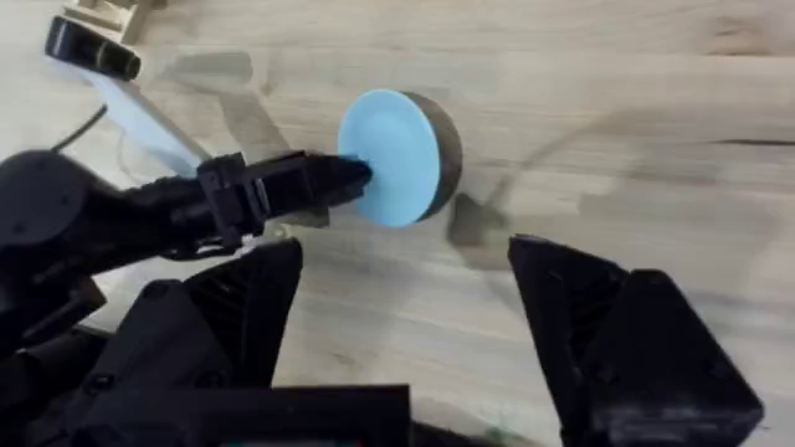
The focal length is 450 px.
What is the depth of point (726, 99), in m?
0.32
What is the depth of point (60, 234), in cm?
26.8
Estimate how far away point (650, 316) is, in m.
0.13
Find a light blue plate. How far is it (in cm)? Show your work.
Location: (406, 194)
Opposite edges: (370, 92), (412, 222)
Span in pixels = sqrt((412 - 370)^2 + (222 - 92)^2) = 137 px
Real span ≈ 11.5 cm
Distance = focal length * real span / span in pixels = 450 * 11.5 / 137 = 37.8 cm
